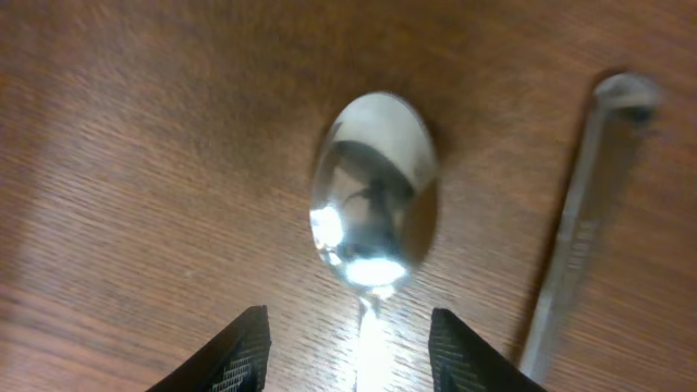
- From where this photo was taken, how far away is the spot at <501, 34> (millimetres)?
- It's about 110 millimetres away.
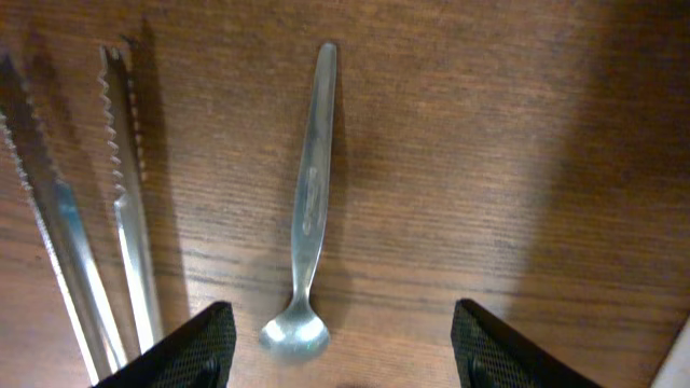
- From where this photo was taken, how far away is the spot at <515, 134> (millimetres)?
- It's about 115 millimetres away.
